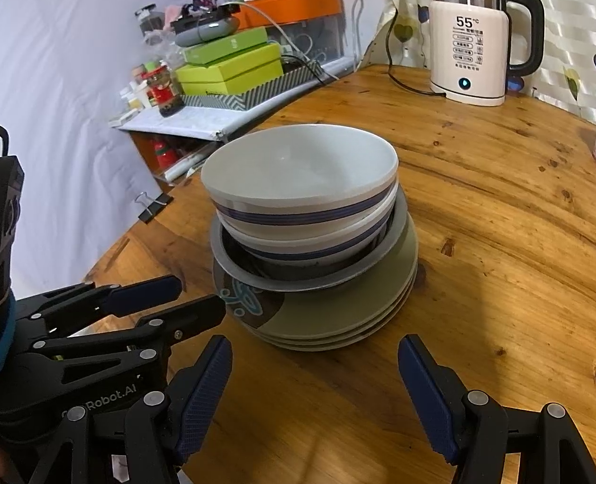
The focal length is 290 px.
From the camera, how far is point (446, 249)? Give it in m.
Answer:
0.214 m
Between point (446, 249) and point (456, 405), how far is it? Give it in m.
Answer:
0.171 m
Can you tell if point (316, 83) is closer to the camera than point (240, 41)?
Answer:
no
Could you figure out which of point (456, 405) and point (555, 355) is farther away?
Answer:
point (555, 355)
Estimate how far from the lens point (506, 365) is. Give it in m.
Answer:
0.142 m
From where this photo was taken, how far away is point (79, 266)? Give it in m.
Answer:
0.947 m
